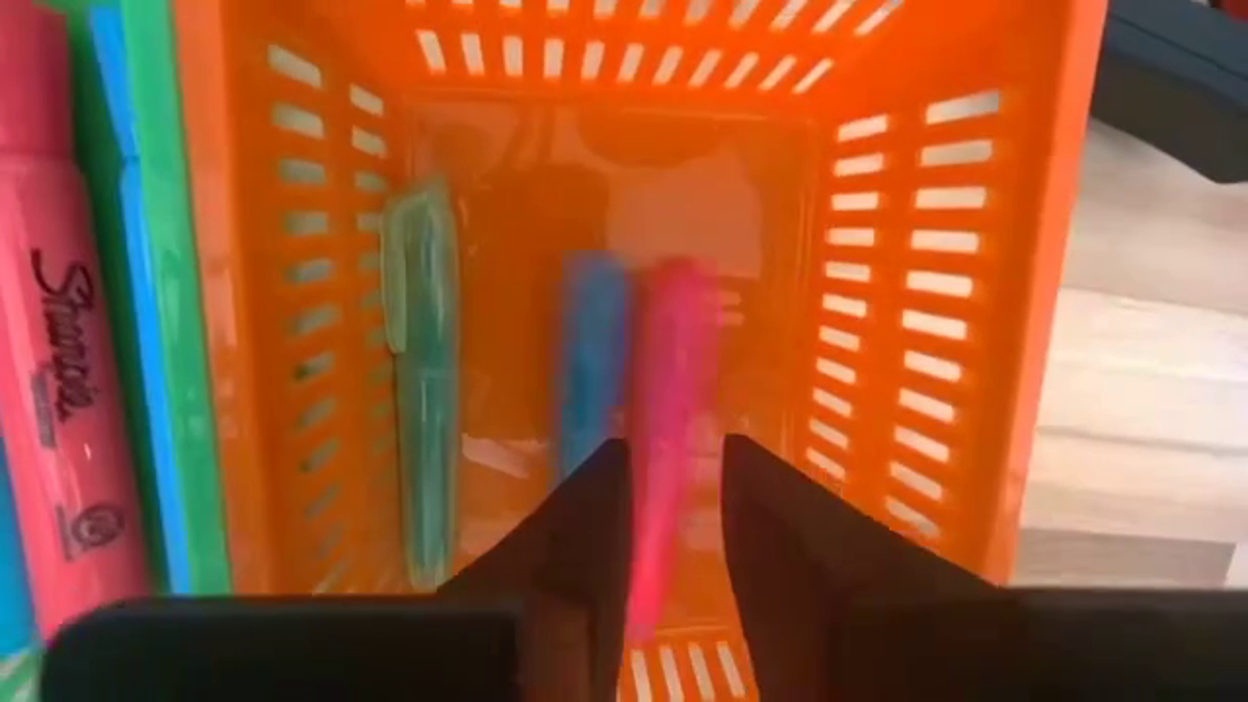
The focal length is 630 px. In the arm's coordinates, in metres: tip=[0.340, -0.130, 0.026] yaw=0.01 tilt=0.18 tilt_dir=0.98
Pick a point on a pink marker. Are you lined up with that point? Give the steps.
Pink marker: pixel (71, 467)
Going straight down, the gripper lands at: (654, 413)
Offset right in the image: about -0.112 m
Offset up in the image: about -0.004 m
Image right, in the arm's axes = (cos(yaw), sin(yaw)) = (cos(0.01), sin(0.01)) = (1.000, 0.010)
Image up, in the arm's axes = (-sin(yaw), cos(yaw)) = (-0.010, 1.000)
Move = offset right * image right + offset up * image up = -0.112 * (1.000, 0.010) + (-0.004) * (-0.010, 1.000) = (-0.112, -0.005) m
New position = tip + move = (0.340, -0.130) + (-0.112, -0.005) = (0.228, -0.135) m
Distance to move = sqrt((-0.112)^2 + (-0.005)^2) = 0.112 m
Lined up (within 0.02 m)? 0.112 >= 0.02, so no
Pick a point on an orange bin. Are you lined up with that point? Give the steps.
Orange bin: pixel (821, 145)
Going straight down, the gripper lands at: (654, 413)
Offset right in the image: about 0.038 m
Offset up in the image: about 0.058 m
Image right, in the arm's axes = (cos(yaw), sin(yaw)) = (cos(0.01), sin(0.01)) = (1.000, 0.010)
Image up, in the arm's axes = (-sin(yaw), cos(yaw)) = (-0.010, 1.000)
Move = offset right * image right + offset up * image up = 0.038 * (1.000, 0.010) + 0.058 * (-0.010, 1.000) = (0.037, 0.058) m
New position = tip + move = (0.340, -0.130) + (0.037, 0.058) = (0.377, -0.072) m
Distance to move = sqrt(0.037^2 + 0.058^2) = 0.069 m
Lined up (within 0.02 m)? 0.069 >= 0.02, so no
